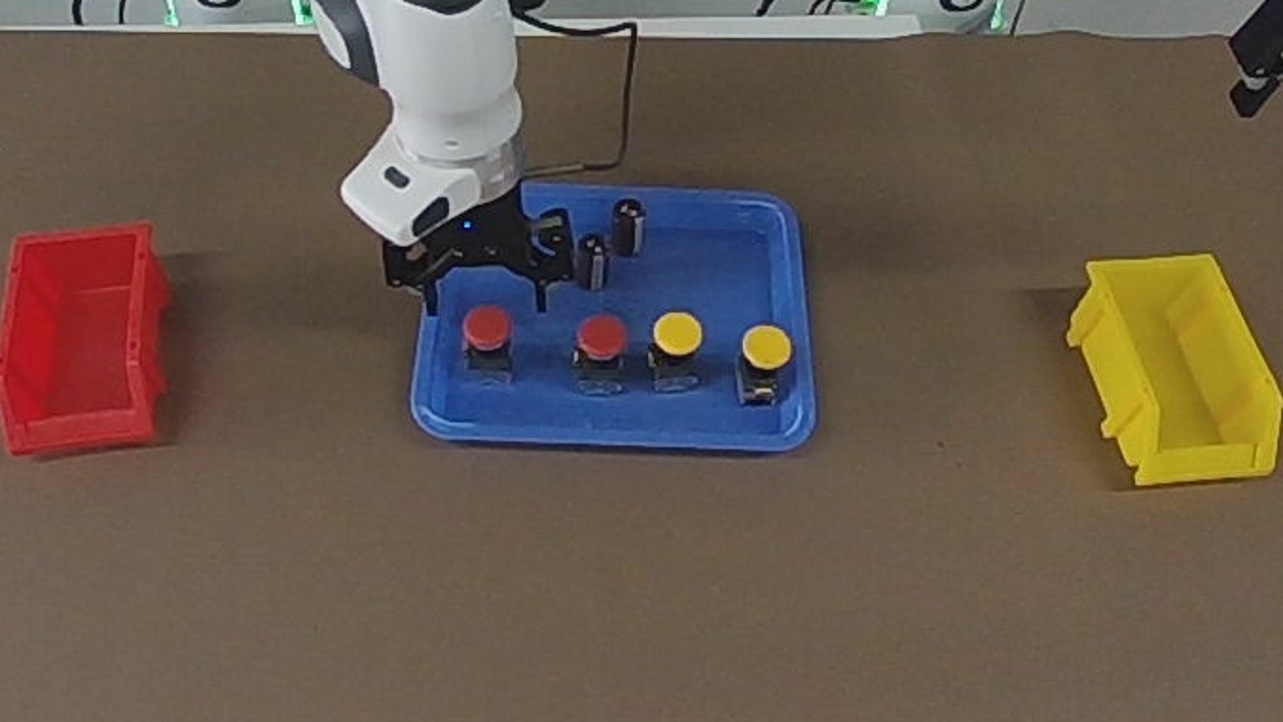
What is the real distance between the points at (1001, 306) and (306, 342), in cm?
61.9
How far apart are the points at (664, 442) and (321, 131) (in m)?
0.474
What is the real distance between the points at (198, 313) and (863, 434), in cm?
58.7
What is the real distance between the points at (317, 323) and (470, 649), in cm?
32.2
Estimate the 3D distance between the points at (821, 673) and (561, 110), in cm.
59.1
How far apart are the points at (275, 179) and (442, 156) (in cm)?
40.8
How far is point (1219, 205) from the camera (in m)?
1.125
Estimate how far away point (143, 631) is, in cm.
86.8
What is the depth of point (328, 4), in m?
0.755
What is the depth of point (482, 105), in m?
0.738
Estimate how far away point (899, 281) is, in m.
1.070
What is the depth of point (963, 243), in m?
1.090
